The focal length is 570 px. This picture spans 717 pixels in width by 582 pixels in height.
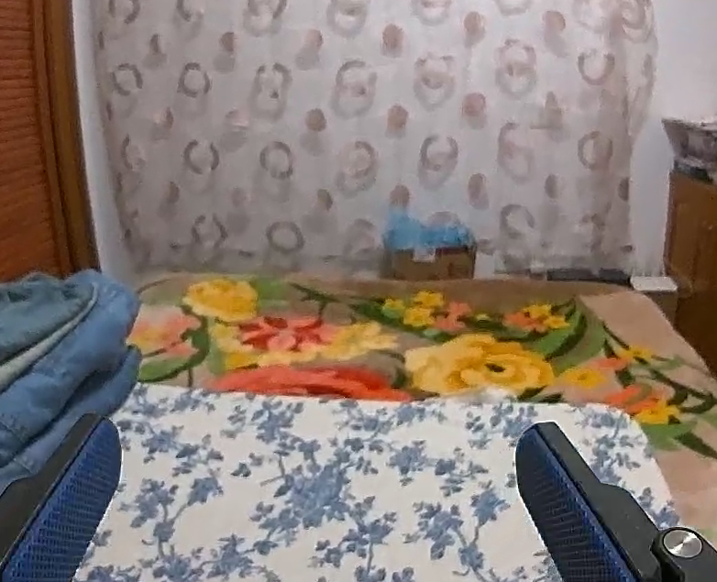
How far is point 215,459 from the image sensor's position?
469mm

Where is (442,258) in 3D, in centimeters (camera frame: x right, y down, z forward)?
(29.9, -11.3, 199.8)

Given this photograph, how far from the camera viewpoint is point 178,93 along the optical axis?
2.116 meters

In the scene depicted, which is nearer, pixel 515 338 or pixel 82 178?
pixel 515 338

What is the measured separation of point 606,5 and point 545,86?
0.423 metres

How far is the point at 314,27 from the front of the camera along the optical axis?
198.4 cm

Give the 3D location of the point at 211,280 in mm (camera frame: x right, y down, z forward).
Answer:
(-415, -27, 1562)

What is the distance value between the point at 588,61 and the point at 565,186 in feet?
1.618

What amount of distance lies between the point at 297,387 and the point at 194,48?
1.583 metres

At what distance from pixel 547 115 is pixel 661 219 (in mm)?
654

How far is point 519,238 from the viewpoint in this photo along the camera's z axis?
216.4 centimetres

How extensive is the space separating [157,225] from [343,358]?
4.744ft

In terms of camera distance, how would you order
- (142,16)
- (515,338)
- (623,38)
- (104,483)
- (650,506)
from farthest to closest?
(142,16) → (623,38) → (515,338) → (650,506) → (104,483)

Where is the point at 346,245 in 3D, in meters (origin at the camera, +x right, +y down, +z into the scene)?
(-0.050, -0.184, 2.271)

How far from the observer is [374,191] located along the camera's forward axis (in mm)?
2186

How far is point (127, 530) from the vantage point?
0.379 m

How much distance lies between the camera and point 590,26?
1.838 meters

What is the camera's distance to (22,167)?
1.172 meters

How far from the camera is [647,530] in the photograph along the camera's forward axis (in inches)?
3.12

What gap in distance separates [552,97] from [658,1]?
0.628 metres

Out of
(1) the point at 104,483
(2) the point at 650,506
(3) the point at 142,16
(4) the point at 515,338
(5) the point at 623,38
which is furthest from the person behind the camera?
(3) the point at 142,16

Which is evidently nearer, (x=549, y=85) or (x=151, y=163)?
(x=549, y=85)

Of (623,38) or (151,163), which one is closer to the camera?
(623,38)
